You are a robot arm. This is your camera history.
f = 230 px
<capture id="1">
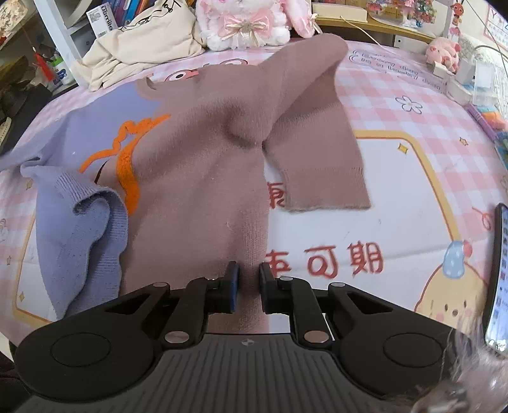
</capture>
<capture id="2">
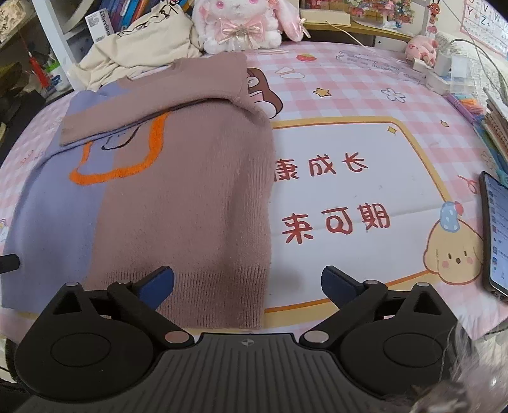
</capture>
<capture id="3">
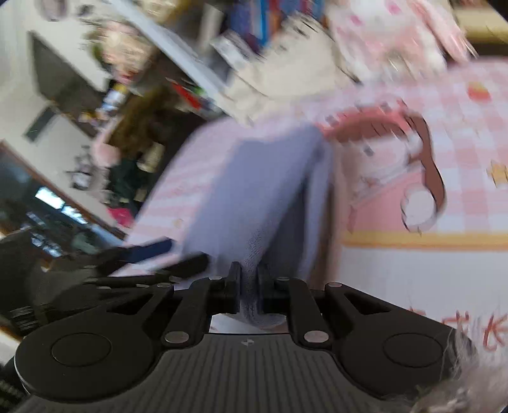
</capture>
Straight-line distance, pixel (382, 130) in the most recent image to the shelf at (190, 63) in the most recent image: 482 mm.
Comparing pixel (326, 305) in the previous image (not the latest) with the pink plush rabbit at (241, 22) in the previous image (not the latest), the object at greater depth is the pink plush rabbit at (241, 22) in the previous image (not the latest).
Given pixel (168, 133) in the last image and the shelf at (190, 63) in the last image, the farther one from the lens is pixel (168, 133) in the last image.
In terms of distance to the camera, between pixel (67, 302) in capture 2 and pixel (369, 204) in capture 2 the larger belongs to pixel (369, 204) in capture 2.
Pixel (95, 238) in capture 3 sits 3344 mm from the camera.
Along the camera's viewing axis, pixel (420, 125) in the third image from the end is 225 mm out.
